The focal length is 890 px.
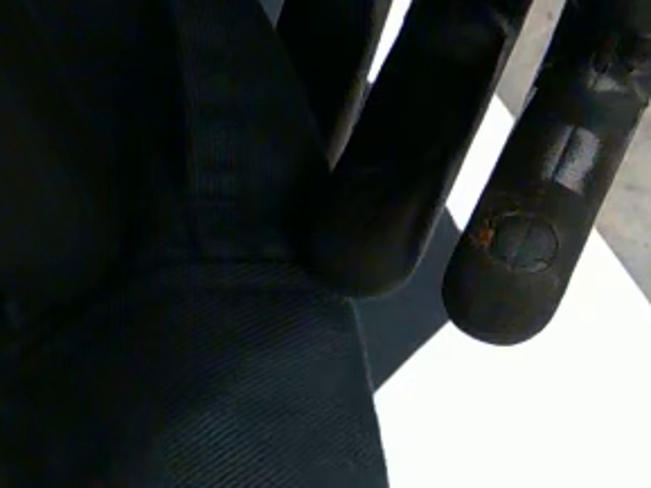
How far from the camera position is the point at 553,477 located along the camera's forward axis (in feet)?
1.121

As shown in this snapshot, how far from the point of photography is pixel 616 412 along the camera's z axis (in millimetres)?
434

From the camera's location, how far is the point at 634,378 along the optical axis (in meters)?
0.485

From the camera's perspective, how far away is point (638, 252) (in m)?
0.609

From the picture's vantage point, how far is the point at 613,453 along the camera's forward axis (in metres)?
0.402

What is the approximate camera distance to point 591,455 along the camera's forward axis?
0.381 m

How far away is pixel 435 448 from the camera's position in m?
0.291

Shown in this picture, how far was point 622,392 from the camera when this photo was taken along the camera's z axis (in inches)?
18.02

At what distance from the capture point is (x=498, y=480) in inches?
12.19
